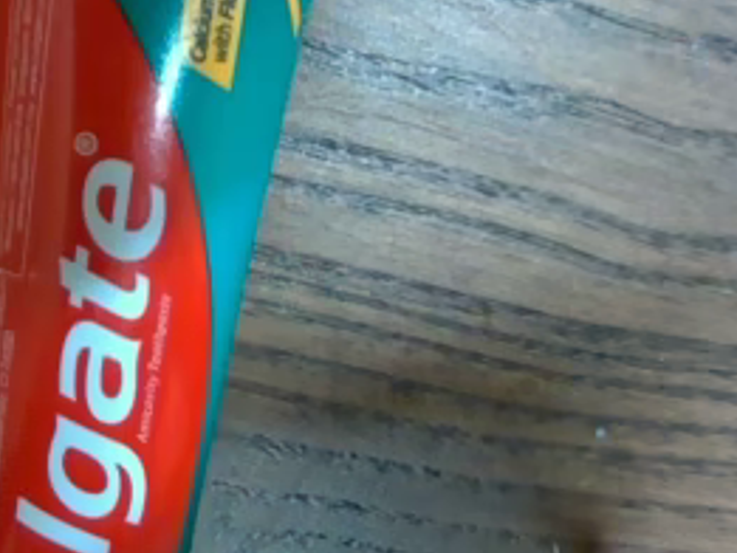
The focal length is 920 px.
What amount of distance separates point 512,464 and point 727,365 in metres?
0.03

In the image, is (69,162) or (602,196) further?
(602,196)

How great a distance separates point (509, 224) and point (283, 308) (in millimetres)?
24

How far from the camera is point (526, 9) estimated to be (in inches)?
3.45

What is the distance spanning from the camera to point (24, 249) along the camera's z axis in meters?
0.07

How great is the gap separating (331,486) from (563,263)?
34mm

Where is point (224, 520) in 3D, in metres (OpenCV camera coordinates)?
(-0.016, 0.026, 0.098)

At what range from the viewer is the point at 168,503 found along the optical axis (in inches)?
2.86

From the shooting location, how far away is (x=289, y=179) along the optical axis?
88 millimetres

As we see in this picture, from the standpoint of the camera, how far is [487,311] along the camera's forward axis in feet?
0.32

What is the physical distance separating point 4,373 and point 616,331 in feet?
0.21

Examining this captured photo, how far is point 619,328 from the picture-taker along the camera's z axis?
10.1 cm

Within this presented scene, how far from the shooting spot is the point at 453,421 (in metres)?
0.10

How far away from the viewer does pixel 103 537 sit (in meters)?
0.07

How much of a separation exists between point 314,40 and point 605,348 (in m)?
0.04

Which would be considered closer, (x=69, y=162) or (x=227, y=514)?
(x=69, y=162)

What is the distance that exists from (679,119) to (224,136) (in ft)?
0.16

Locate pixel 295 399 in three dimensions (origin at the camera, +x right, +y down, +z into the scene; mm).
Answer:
(-8, 13, 95)

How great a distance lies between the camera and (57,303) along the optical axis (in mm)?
65

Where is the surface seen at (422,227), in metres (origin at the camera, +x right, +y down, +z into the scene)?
(0.005, -0.005, 0.092)
